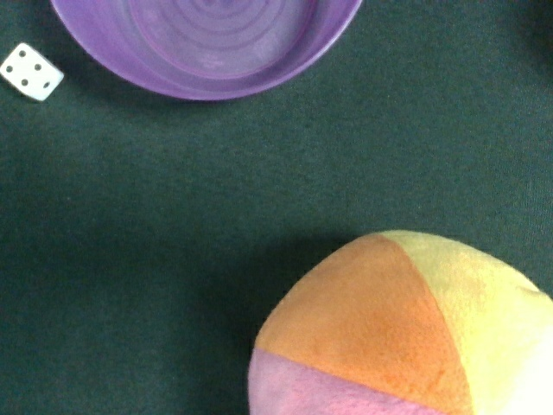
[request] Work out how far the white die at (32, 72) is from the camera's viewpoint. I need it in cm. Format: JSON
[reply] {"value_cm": 22.0}
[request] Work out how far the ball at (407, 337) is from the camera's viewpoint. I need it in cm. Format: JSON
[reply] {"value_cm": 13.8}
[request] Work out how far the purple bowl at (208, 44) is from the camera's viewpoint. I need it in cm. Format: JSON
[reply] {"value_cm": 22.5}
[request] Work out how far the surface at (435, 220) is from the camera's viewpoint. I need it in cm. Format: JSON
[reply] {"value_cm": 22.8}
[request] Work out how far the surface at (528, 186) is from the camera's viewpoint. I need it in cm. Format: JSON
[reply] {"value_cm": 22.8}
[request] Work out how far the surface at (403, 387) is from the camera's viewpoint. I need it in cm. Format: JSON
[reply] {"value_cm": 13.2}
